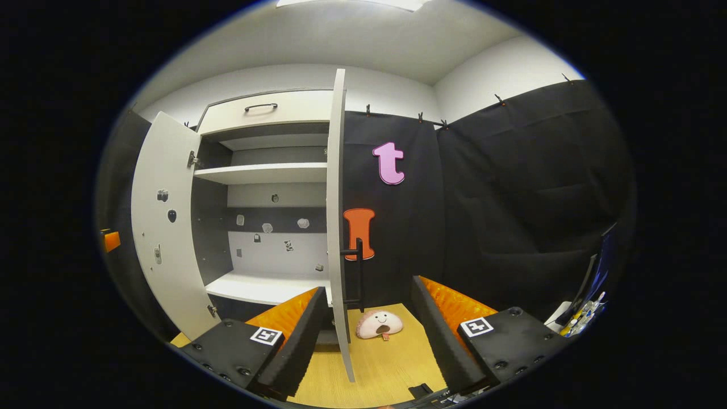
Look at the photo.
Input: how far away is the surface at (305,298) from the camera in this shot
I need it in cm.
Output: ~12.1 centimetres.
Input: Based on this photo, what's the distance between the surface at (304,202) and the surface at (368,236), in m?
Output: ~0.383 metres.
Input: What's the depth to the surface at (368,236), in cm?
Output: ~91.6 centimetres.
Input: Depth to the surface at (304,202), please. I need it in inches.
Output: ~28.3 inches.
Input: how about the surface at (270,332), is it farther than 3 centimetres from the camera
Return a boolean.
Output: True
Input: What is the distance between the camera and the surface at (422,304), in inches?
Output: ~4.3 inches.
